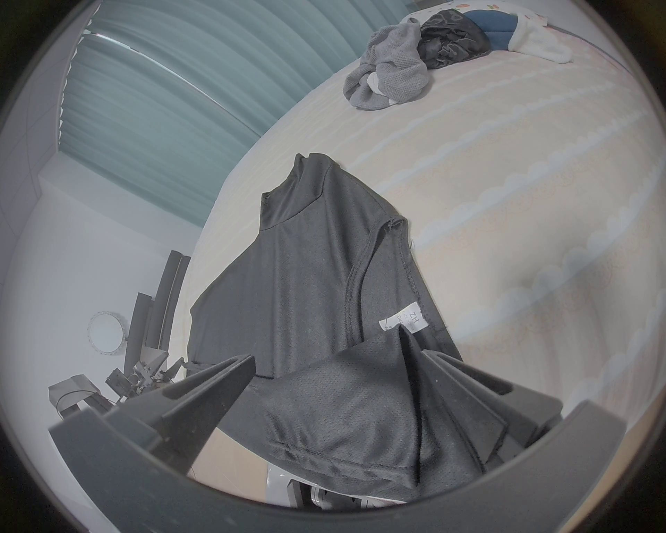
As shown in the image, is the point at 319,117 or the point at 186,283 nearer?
the point at 319,117

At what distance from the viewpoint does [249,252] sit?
318mm

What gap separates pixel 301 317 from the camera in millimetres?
182

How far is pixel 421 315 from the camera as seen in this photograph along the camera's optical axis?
4.55 inches

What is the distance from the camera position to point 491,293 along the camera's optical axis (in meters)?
0.094

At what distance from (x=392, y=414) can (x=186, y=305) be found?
31.22 inches

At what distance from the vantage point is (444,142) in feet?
0.496

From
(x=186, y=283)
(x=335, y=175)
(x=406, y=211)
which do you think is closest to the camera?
(x=406, y=211)

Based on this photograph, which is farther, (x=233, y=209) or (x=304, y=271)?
(x=233, y=209)

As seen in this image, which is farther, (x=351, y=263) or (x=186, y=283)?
(x=186, y=283)

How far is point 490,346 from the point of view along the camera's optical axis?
0.273ft

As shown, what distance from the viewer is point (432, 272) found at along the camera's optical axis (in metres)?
0.125

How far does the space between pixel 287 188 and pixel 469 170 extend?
0.284m

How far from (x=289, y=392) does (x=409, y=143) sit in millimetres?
295

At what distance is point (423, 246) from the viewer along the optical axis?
13.6 cm

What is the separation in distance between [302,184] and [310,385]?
254mm

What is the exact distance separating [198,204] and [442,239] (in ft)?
8.362

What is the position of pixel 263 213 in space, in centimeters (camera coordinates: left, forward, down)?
(12.9, 31.7, -9.9)

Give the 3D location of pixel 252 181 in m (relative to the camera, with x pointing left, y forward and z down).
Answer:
(0.271, 0.546, -0.291)

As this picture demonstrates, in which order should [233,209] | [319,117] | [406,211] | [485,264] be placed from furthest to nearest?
[233,209] → [319,117] → [406,211] → [485,264]

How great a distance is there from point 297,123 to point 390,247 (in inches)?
26.08

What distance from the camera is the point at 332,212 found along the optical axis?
19.8cm

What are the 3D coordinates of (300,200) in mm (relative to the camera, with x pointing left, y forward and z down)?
(47, 256, -99)
